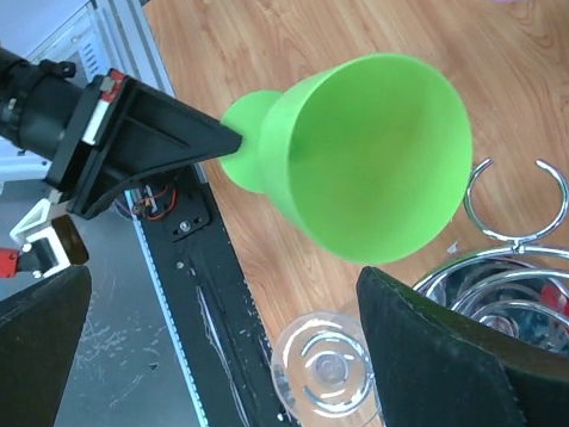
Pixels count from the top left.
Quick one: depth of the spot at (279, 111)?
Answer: 0.210 m
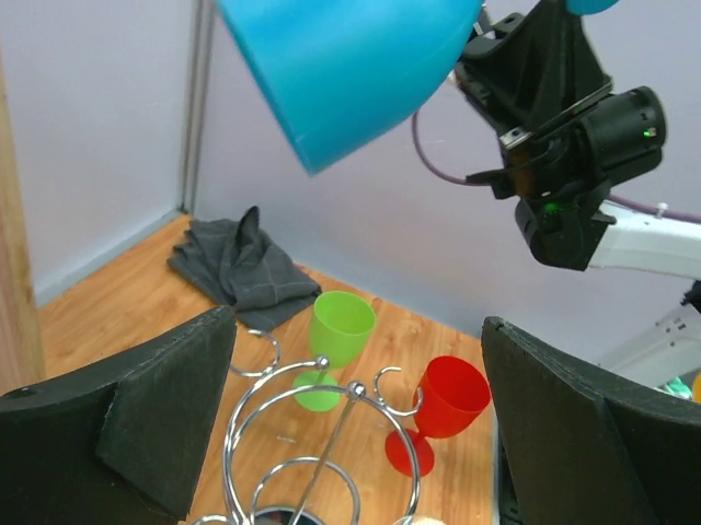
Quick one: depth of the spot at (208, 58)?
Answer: 0.785 m
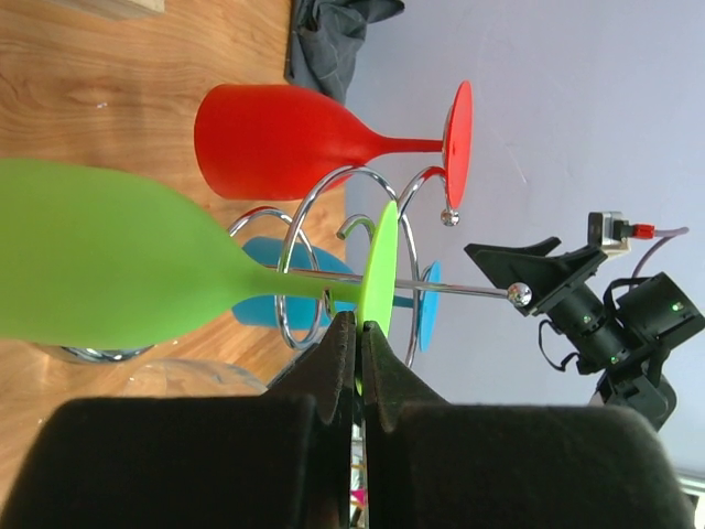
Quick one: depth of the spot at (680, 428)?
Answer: 0.798 m
